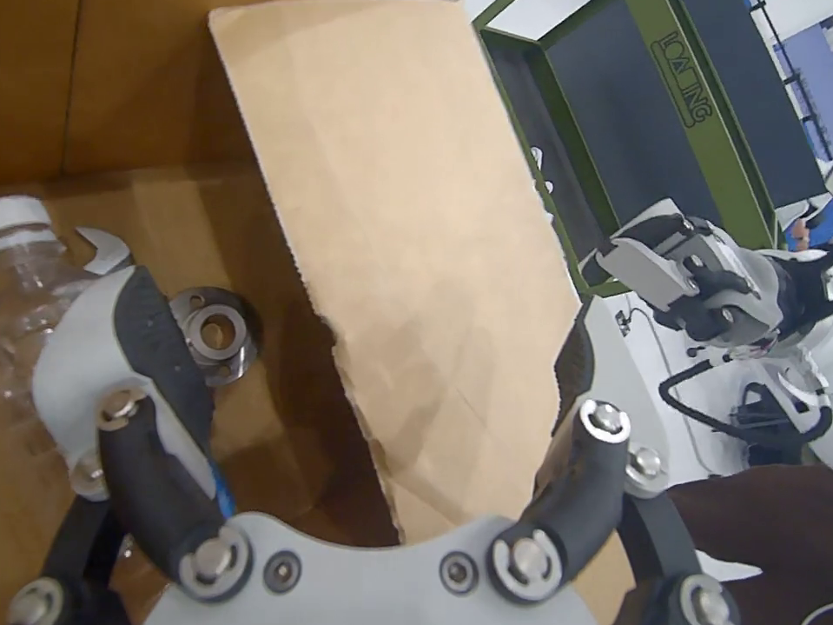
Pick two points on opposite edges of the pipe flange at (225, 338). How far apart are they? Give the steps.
Actual size ~ 5.5 cm
Edge pixels: (202, 286), (242, 375)
Size in the image = sqrt((242 - 202)**2 + (375 - 286)**2) = 98 px
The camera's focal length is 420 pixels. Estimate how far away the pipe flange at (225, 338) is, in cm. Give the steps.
Depth = focal length * actual size / size in the image = 420 * 5.5 / 98 = 23.6 cm
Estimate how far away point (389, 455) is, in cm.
14.2
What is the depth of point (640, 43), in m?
0.995
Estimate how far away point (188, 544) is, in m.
0.059
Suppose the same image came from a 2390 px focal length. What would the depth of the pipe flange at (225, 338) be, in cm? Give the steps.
Depth = focal length * actual size / size in the image = 2390 * 5.5 / 98 = 134.1 cm
